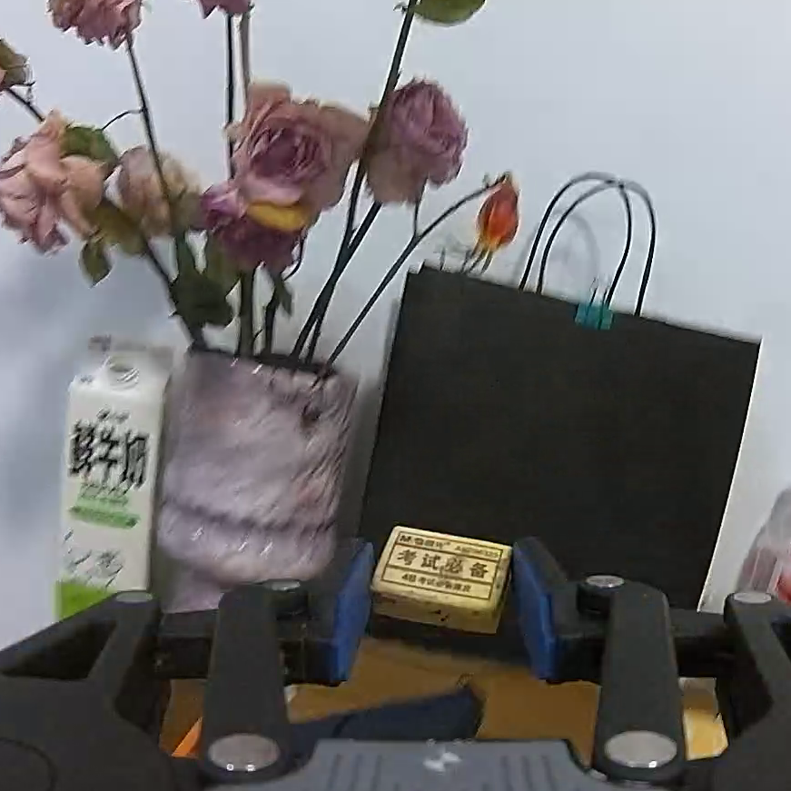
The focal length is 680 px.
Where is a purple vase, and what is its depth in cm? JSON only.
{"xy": [257, 437], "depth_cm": 42.4}
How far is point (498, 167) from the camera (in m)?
0.545
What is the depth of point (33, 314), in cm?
53.3
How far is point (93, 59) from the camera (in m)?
0.515
